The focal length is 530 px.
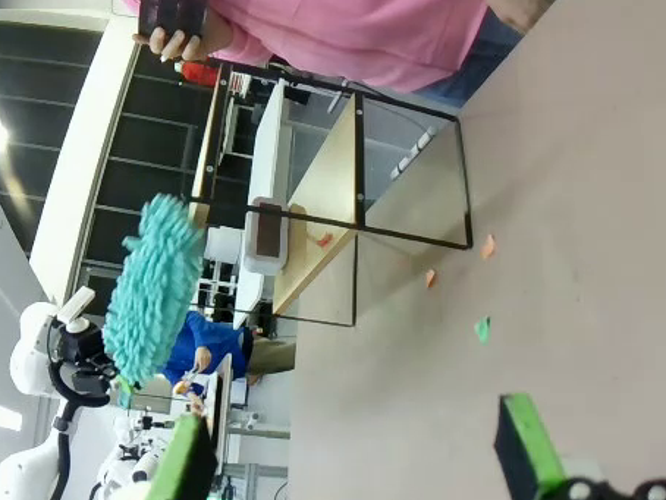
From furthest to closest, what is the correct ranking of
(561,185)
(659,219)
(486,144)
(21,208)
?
1. (21,208)
2. (486,144)
3. (561,185)
4. (659,219)

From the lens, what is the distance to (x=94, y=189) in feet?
15.823

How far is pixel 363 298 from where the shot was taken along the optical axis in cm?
101.7

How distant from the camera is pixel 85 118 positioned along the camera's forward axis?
4.863 m

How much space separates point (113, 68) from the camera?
5021 mm

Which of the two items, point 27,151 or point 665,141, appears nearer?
point 665,141

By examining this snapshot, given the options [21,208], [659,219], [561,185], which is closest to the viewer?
[659,219]

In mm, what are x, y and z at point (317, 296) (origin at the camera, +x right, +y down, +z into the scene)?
(-36, 113, 1292)

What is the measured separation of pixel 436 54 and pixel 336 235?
34.5 centimetres

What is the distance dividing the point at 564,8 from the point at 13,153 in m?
5.367

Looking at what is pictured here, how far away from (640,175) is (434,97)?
538mm

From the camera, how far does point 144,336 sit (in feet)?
1.960

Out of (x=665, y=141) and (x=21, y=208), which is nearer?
(x=665, y=141)

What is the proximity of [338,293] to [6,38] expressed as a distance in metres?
5.558

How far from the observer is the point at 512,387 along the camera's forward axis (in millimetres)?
512

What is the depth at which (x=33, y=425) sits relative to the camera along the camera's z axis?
412.1cm

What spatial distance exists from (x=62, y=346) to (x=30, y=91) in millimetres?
5127

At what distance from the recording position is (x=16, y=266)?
11.690ft

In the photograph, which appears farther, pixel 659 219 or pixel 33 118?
pixel 33 118

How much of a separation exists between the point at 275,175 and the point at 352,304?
3.994 feet

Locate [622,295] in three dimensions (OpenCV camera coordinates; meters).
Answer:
(0.238, 0.035, 0.394)

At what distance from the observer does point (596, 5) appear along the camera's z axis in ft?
1.526

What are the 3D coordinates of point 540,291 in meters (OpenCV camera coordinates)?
(0.207, 0.039, 0.505)
